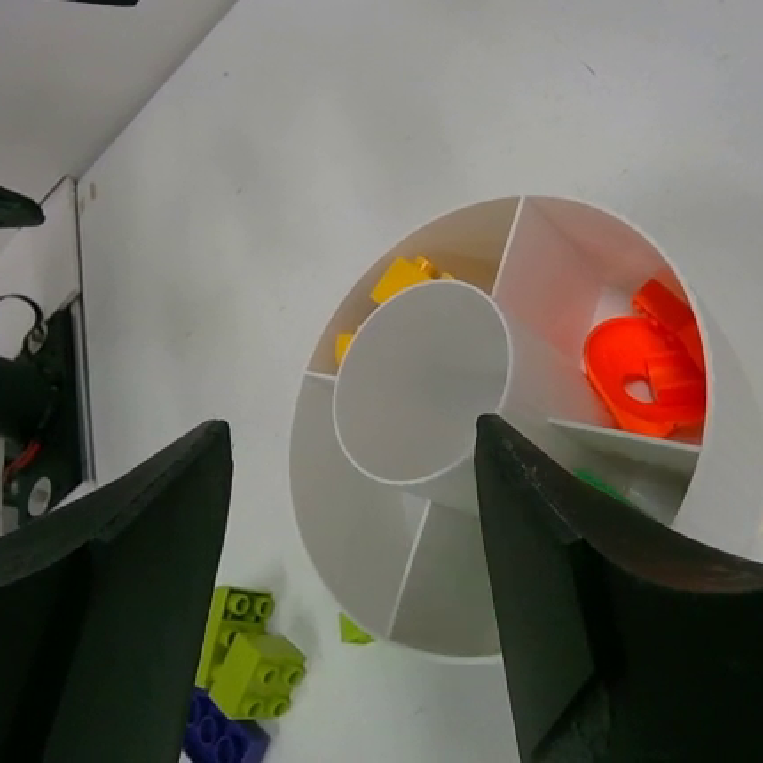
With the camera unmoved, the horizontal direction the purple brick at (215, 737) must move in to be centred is right.
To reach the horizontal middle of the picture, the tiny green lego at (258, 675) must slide right.
